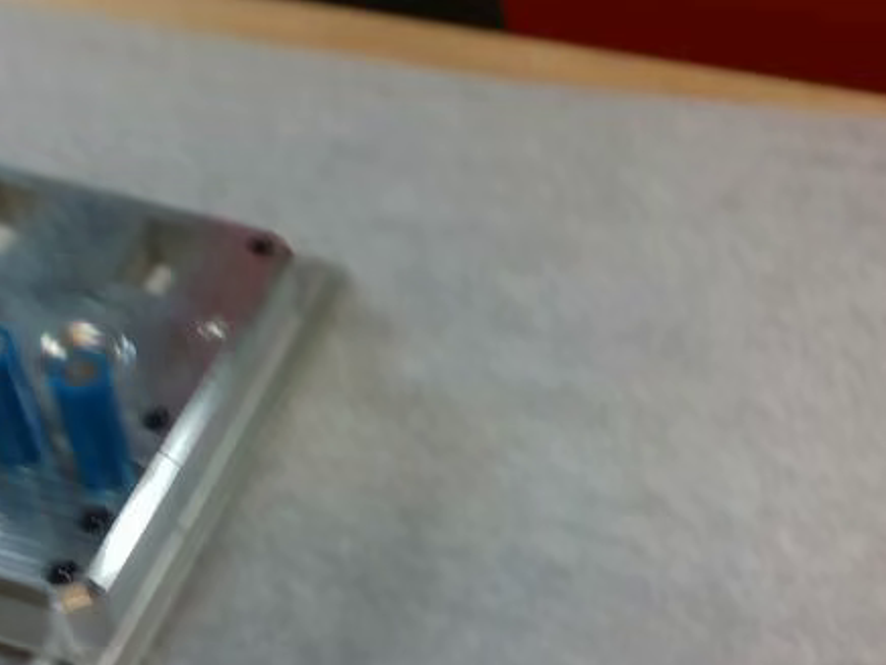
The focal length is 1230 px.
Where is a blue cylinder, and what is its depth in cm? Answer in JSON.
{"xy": [84, 391], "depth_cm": 36.9}
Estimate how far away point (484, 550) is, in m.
0.452
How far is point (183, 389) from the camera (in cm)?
42.8
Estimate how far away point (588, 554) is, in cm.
45.2
